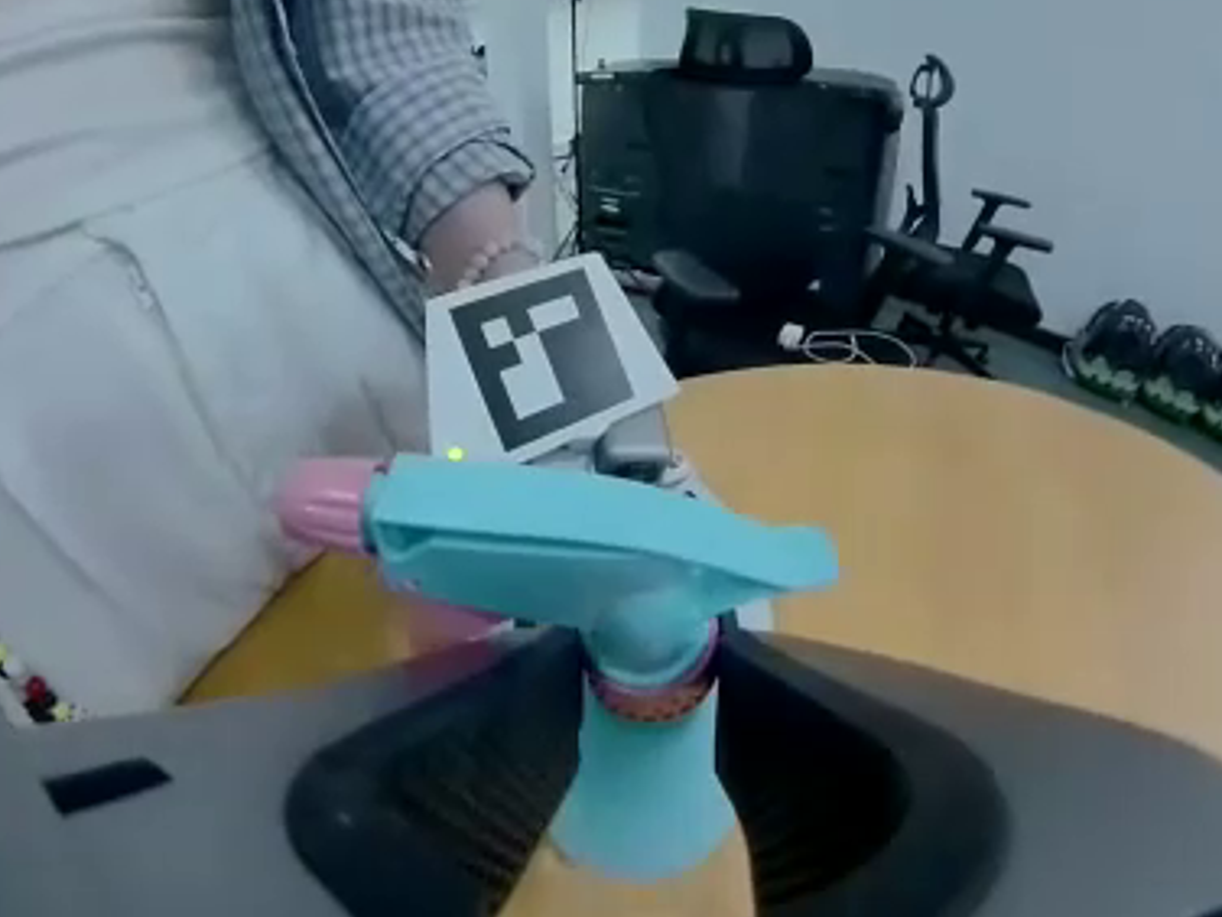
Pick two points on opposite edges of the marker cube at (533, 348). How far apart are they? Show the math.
Physical size: about 6.2 cm
Opposite edges: (512, 279), (565, 450)
Apparent size = sqrt((565 - 512)^2 + (450 - 279)^2) = 179 px
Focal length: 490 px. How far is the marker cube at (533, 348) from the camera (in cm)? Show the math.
Depth = focal length * physical size / apparent size = 490 * 6.2 / 179 = 17.0 cm
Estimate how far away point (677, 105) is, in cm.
123.9
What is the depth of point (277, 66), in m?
0.171
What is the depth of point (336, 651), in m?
0.220
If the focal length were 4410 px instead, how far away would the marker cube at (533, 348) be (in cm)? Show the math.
Depth = focal length * physical size / apparent size = 4410 * 6.2 / 179 = 152.7 cm
